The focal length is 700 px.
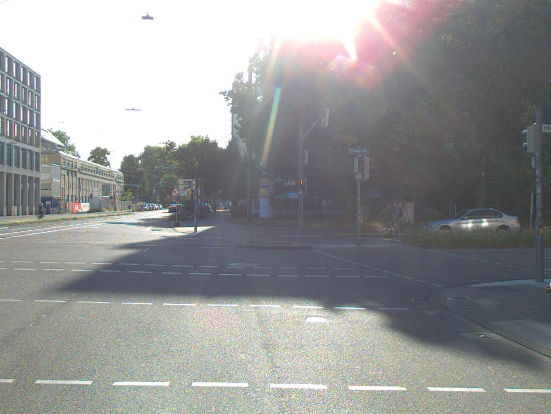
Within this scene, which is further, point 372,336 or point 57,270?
point 57,270

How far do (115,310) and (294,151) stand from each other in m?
38.8

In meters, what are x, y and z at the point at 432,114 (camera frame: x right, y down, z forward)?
(9.49, -5.34, 42.63)

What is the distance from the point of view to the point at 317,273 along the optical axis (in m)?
16.8

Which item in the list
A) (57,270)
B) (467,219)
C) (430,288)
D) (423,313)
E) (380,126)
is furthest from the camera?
(380,126)

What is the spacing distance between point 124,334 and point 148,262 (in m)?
10.3

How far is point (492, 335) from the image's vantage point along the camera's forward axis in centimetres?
924

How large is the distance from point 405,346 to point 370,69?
3673cm

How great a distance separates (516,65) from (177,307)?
38874mm

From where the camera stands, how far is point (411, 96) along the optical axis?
43140mm

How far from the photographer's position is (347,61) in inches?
1815

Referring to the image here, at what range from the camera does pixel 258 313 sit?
10.4 metres

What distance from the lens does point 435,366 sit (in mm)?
7131

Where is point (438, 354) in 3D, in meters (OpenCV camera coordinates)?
(1.83, 1.57, 7.91)

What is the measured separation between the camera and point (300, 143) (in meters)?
40.9

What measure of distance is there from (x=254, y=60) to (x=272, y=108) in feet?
14.0

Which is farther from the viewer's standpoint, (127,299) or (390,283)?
(390,283)

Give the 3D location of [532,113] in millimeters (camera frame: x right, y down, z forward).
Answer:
(14997, -5217, 41389)

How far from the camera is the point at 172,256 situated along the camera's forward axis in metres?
21.0

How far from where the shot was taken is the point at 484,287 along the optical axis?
14.1m

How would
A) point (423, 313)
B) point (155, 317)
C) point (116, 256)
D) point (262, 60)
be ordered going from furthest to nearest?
point (262, 60) → point (116, 256) → point (423, 313) → point (155, 317)

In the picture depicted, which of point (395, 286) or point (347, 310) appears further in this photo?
point (395, 286)

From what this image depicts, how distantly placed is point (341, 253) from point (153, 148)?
193 ft
